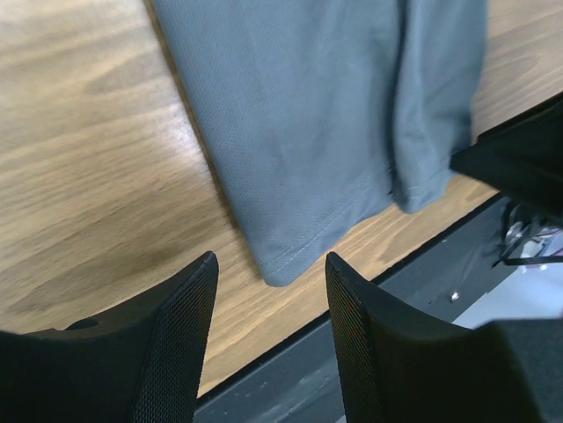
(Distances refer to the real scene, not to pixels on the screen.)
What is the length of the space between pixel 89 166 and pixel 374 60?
0.15 meters

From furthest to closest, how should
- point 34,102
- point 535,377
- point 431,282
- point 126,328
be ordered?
point 431,282 → point 34,102 → point 126,328 → point 535,377

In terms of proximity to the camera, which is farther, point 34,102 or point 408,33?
point 408,33

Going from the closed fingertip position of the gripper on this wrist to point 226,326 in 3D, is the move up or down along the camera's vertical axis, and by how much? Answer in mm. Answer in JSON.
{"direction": "down", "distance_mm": 46}

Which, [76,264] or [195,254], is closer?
[76,264]

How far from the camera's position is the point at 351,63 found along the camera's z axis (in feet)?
0.59

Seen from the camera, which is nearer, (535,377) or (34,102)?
(535,377)

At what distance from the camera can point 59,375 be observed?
5.0cm

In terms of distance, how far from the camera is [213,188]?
6.47 inches

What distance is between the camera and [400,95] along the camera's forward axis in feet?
0.64

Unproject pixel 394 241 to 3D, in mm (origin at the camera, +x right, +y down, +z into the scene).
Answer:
(85, 19, 264)

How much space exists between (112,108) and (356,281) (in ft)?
0.36

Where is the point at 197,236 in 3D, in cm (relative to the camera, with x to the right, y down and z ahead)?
(-4.2, 1.0, 16.9)

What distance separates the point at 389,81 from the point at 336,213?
0.269 feet

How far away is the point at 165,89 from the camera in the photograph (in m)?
0.14

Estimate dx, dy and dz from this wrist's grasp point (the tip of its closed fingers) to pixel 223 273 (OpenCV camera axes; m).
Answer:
(-0.026, 0.012, 0.037)

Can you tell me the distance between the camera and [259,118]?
0.16 meters

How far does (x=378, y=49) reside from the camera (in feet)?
0.61

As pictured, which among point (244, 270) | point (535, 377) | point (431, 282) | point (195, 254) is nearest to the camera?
point (535, 377)

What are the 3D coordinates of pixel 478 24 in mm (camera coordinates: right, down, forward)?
(122, -119, 212)

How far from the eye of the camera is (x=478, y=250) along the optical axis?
0.35 meters

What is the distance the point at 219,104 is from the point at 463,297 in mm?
339

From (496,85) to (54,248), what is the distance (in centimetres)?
30.7

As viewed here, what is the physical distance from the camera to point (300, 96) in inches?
6.73

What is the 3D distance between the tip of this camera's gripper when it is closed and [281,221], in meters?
0.04

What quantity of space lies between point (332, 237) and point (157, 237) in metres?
0.10

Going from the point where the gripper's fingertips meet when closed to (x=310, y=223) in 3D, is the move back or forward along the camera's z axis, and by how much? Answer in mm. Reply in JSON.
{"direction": "forward", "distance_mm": 48}
